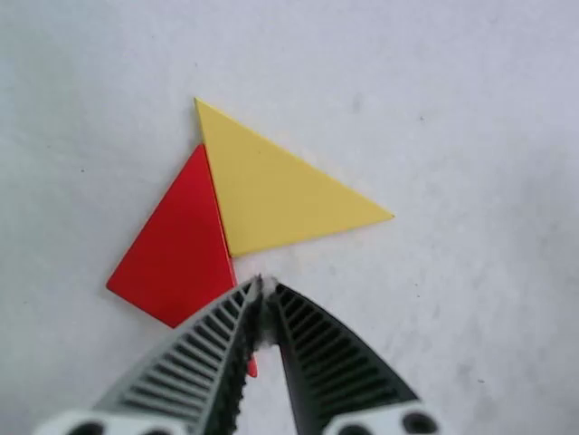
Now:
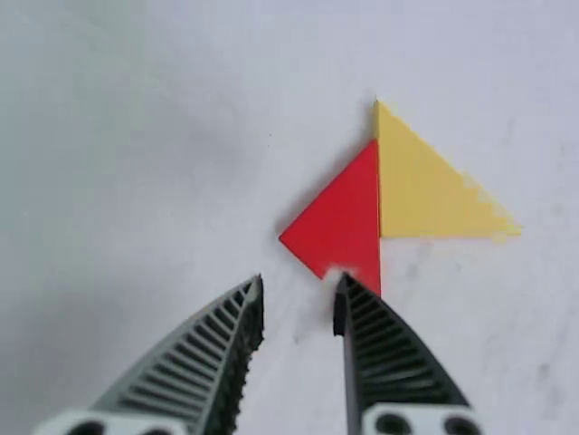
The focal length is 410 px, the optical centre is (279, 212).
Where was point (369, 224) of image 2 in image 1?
[214, 244]
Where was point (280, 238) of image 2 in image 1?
[107, 286]
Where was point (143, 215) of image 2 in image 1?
out of view
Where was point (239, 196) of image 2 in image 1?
[54, 246]
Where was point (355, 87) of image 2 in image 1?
[168, 91]
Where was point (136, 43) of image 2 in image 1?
out of view
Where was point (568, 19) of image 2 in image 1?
out of view
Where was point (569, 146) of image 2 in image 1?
[423, 105]
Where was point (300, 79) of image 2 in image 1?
[102, 95]
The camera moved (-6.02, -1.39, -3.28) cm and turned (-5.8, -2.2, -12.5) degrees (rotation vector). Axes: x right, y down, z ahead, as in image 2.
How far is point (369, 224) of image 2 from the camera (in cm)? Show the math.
Match in image 1: (214, 244)
Lens distortion: small
With the camera's turn undone = (214, 244) rotated by (5.8, 2.2, 12.5) degrees = (229, 190)
Disparity in x = 229 - 369 = -140 px
Pixels from centre = 229 - 279 = -50 px
Depth = (focal length · move right - pixels from centre · move ahead) / disparity = (410 · (-6.02) - (-50) · (-3.28)) / (-140) = (-2468.2 - 164) / (-140) = -2632.2 / (-140) = 18.8 cm
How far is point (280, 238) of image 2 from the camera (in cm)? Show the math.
Match in image 1: (107, 286)
Lens distortion: small
With the camera's turn undone = (107, 286) rotated by (5.8, 2.2, 12.5) degrees = (119, 207)
Disparity in x = 119 - 280 = -161 px
Pixels from centre = 119 - 279 = -160 px
Depth = (focal length · move right - pixels from centre · move ahead) / disparity = (410 · (-6.02) - (-160) · (-3.28)) / (-161) = (-2468.2 - 524.8) / (-161) = -2993 / (-161) = 18.6 cm
